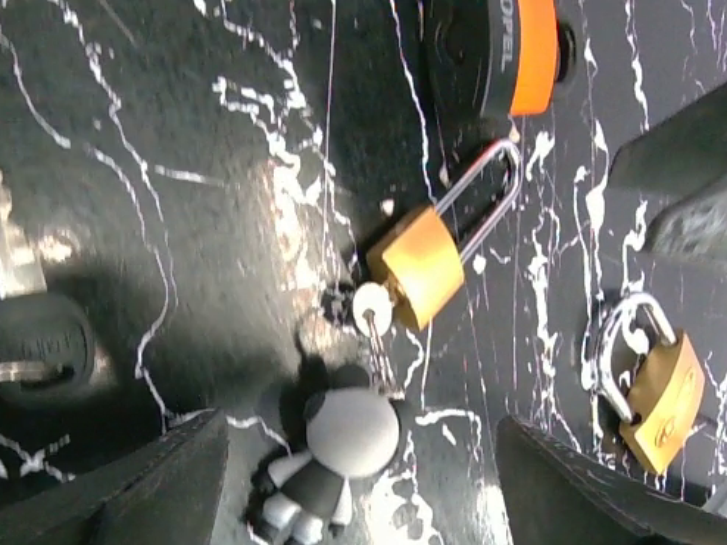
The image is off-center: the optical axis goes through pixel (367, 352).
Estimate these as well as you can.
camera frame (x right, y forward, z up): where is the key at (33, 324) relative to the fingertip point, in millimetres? (-67, -31, 25)
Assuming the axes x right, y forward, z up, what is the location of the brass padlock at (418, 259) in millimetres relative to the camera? (16, 173, 28)
